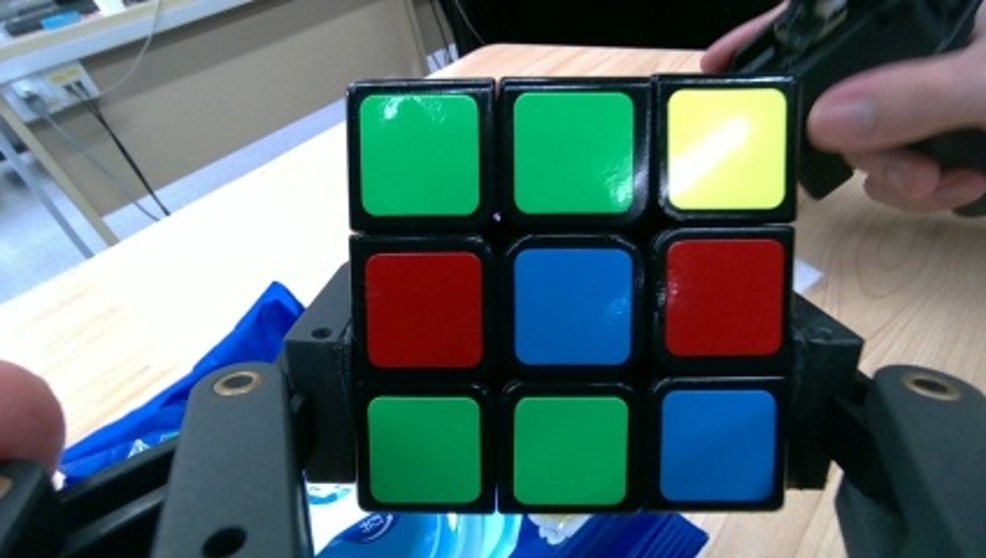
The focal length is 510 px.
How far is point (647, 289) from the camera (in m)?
0.067
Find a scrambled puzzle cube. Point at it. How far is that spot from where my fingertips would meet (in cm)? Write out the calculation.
Where the fingertips would meet: pixel (537, 287), depth ≈ 11.2 cm
Scrambled puzzle cube: pixel (573, 203), depth ≈ 6.6 cm
Forward = object depth - fingertip depth = 6.6 - 11.2 = -4.6 cm
Right of the fingertips ≈ 0.1 cm
Down from the fingertips ≈ -1.2 cm
Distance = √(forward² + right² + down²) = √((-4.6)² + 0.1² + (-1.2)²) = 4.8 cm
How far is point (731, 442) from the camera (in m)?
0.068
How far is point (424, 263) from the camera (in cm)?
6.7
